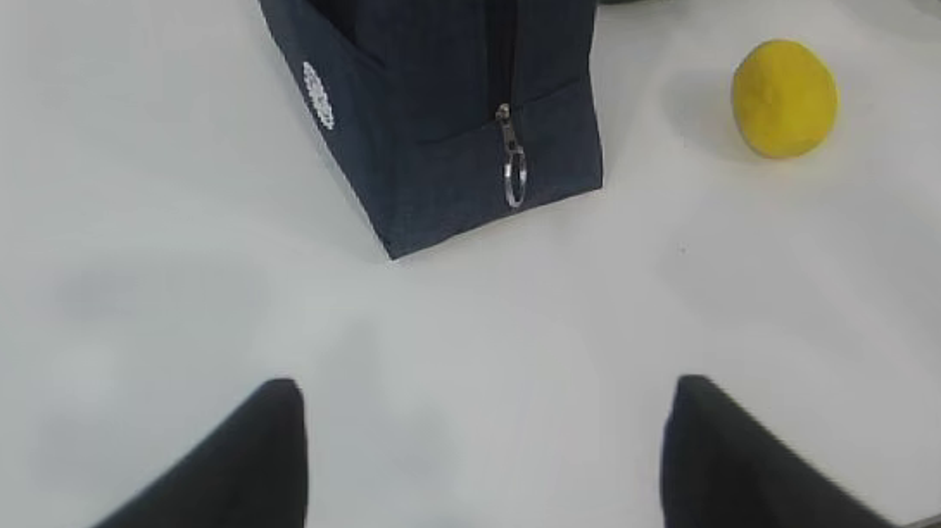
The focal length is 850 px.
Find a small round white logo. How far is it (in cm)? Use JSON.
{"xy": [316, 94], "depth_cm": 39.3}
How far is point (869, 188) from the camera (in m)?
0.432
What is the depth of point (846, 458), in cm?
34.7
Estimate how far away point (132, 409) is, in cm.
36.3
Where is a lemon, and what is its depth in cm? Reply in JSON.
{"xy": [784, 90], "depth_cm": 42.8}
